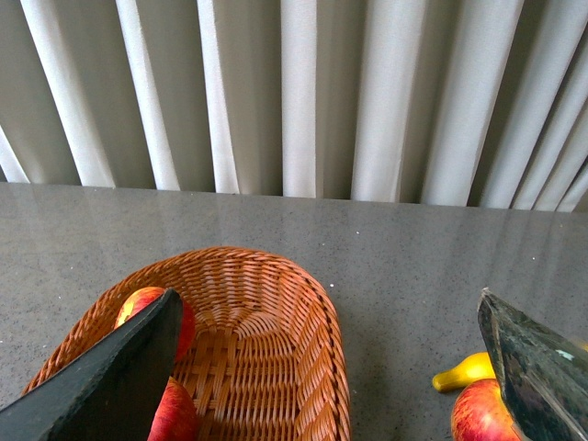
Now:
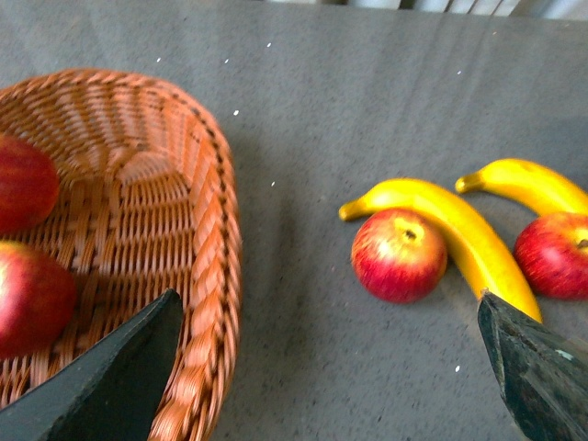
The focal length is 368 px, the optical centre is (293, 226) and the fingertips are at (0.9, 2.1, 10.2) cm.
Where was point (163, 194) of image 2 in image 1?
[271, 349]
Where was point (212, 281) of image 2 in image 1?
[322, 431]
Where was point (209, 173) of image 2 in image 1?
[317, 331]
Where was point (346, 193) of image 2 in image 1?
[438, 364]
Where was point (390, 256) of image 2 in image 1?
[495, 427]
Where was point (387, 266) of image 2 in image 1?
[493, 438]
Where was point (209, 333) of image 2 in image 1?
out of view
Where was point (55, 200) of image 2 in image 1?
[190, 345]
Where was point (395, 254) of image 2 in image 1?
[500, 425]
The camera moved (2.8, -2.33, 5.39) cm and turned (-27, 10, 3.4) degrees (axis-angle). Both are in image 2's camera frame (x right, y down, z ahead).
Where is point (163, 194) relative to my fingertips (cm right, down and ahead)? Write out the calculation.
Same point in image 1: (271, 349)
Lens distortion: small
Corrected for the turn = (271, 349) rotated by (27, -10, -3.4) degrees = (209, 174)
Parallax in x = 209 - 163 = 46 px
Pixels from centre = 209 - 293 = -84 px
Depth = (focal length * move right - pixels from centre * move ahead) / parallax = (368 * 2.8 - (-84) * 5.39) / 46 = (1030.4 - (-452.76)) / 46 = 1483.16 / 46 = 32.2 cm
Right of the camera = (x - centre x) * depth / focal length = (163 - 293) * 32.2 / 368 = -11.4 cm
Down from the camera = (y - centre y) * depth / focal length = (194 - 226) * 32.2 / 368 = -2.8 cm
From the fingertips = (right, down, depth) - fingertips = (-11.4, -2.8, 32.2) - (0.9, 2.1, 10.2) = (-12.3, -4.9, 22.0) cm
Between the fingers? no
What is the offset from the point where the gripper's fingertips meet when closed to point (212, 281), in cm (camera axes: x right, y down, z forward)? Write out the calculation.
Same point in image 1: (322, 431)
Lens distortion: small
Corrected for the turn = (322, 431) rotated by (27, -10, -3.4) degrees = (263, 239)
Parallax in x = 263 - 212 = 51 px
Pixels from centre = 263 - 293 = -30 px
Depth = (focal length * move right - pixels from centre * move ahead) / parallax = (368 * 2.8 - (-30) * 5.39) / 51 = (1030.4 - (-161.7)) / 51 = 1192.1 / 51 = 23.4 cm
Right of the camera = (x - centre x) * depth / focal length = (212 - 293) * 23.4 / 368 = -5.2 cm
Down from the camera = (y - centre y) * depth / focal length = (281 - 226) * 23.4 / 368 = 3.5 cm
From the fingertips = (right, down, depth) - fingertips = (-5.2, 3.5, 23.4) - (0.9, 2.1, 10.2) = (-6.1, 1.4, 13.2) cm
Between the fingers? no
